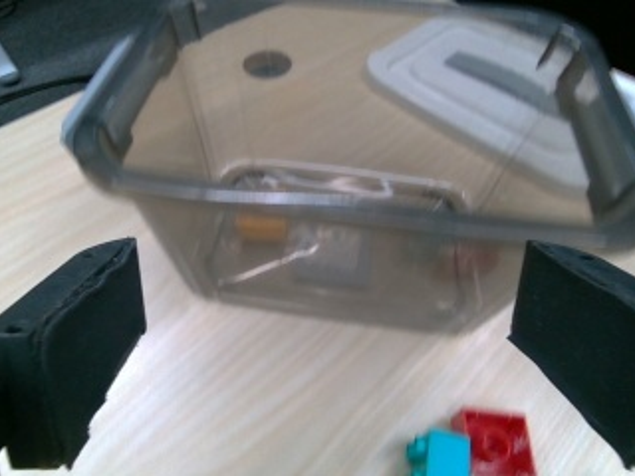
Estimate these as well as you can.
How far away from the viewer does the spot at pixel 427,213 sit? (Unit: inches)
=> 6.2 inches
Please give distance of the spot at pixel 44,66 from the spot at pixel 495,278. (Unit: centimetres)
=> 172.6 centimetres
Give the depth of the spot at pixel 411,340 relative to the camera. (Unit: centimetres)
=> 26.8 centimetres
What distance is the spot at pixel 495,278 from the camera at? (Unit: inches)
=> 8.0 inches
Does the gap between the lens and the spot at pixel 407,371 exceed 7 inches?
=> Yep
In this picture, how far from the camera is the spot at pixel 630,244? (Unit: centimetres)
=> 15.7 centimetres
